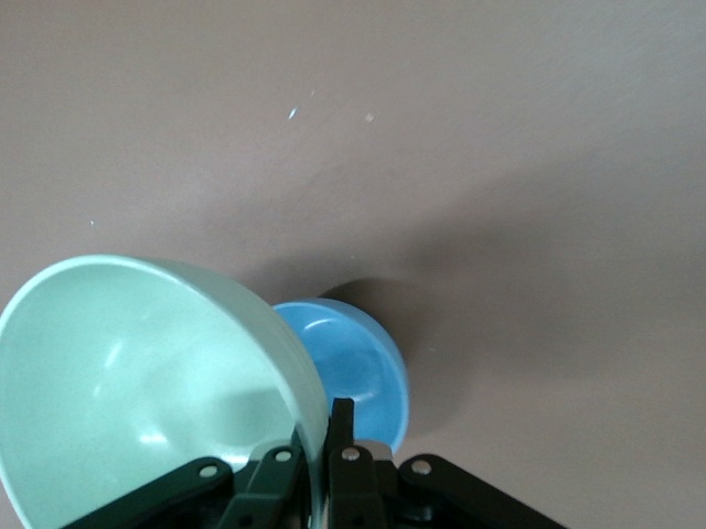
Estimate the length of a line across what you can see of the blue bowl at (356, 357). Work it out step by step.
True span ≈ 10.6 cm
Edges: (319, 299), (400, 444)
Span in the image = √((400 - 319)² + (444 - 299)²) = 166 px
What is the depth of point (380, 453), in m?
0.127
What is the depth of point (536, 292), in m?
0.277
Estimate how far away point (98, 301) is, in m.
0.161
